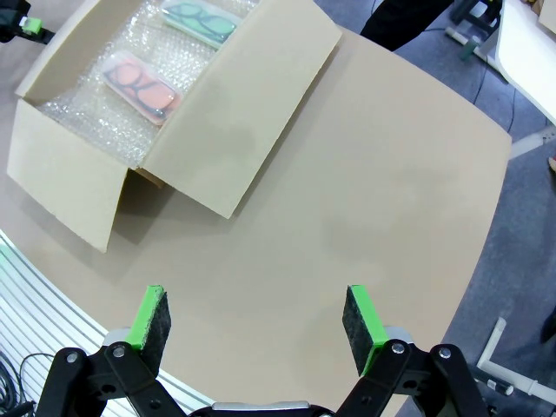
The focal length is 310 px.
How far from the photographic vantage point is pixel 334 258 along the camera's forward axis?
40.5cm

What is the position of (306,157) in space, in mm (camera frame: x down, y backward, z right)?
(-78, -425, 38)

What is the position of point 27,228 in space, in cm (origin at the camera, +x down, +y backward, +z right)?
(2.3, -40.4, -41.7)

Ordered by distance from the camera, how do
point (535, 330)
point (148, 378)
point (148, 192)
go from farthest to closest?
point (535, 330) > point (148, 192) > point (148, 378)

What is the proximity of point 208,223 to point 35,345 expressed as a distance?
37.2 centimetres

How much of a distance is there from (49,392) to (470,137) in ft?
1.848

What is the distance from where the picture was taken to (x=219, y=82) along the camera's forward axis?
13.63 inches

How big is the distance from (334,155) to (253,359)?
0.296 m

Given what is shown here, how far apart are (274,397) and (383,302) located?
0.195 meters

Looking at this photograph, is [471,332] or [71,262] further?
[471,332]

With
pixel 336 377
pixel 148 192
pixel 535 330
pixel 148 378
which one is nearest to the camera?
pixel 148 378

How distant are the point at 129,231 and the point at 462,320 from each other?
1.366 meters

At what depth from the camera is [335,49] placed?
1.487ft

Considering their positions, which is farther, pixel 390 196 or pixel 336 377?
pixel 390 196

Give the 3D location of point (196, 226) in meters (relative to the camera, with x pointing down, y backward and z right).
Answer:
(0.015, -0.409, -0.109)

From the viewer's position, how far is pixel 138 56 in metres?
0.444

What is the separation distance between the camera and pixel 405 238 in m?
0.411

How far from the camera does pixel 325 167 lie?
0.423m

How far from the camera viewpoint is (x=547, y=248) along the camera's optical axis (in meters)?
1.236

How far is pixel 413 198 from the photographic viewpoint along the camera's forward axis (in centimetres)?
41.9

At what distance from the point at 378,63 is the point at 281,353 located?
457 mm

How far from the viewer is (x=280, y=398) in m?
0.376

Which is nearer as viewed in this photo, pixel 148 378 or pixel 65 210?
pixel 148 378
